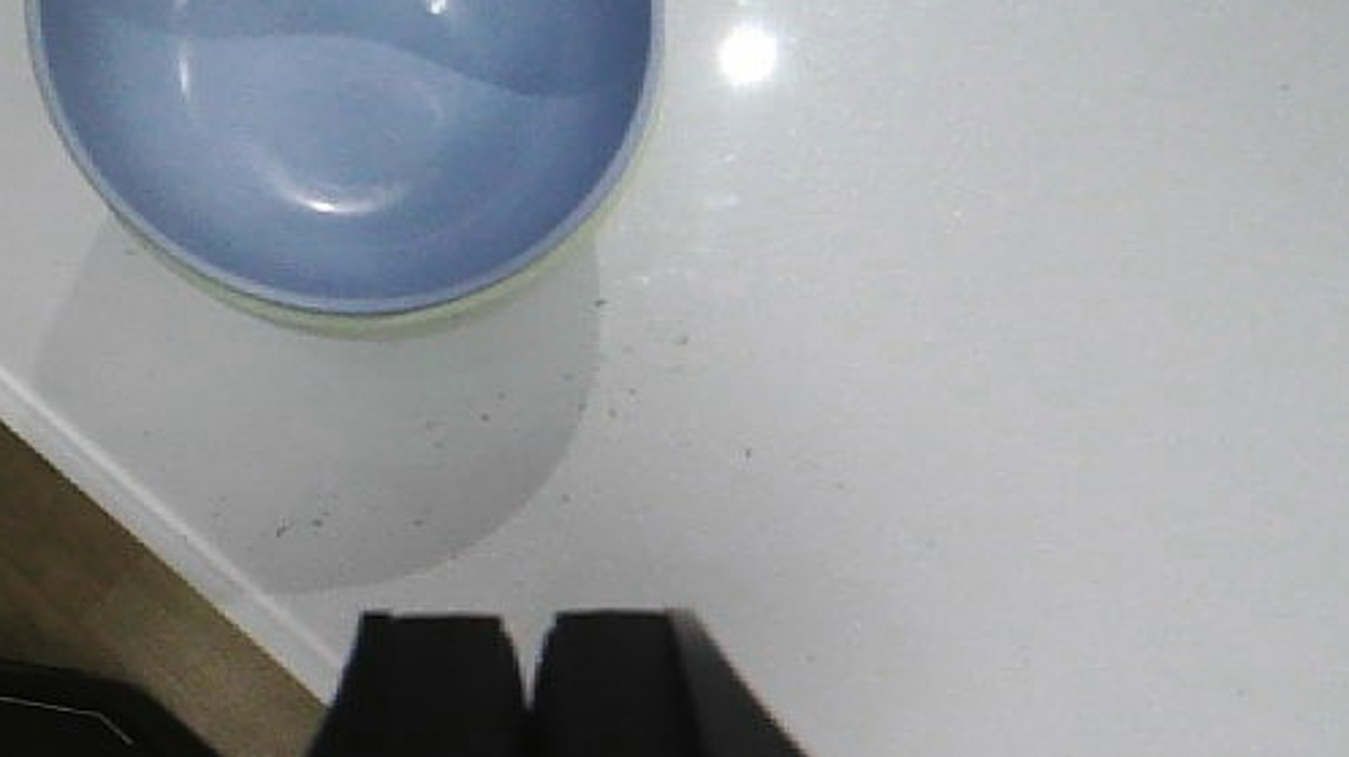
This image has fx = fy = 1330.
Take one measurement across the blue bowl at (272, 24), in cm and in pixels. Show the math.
Real span ≈ 13.4 cm
Endpoints: (31, 24), (652, 24)
Apparent span = 652 - 31 = 621 px
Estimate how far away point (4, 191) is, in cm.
35.6
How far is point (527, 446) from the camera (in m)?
0.33
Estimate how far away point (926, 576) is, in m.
0.32
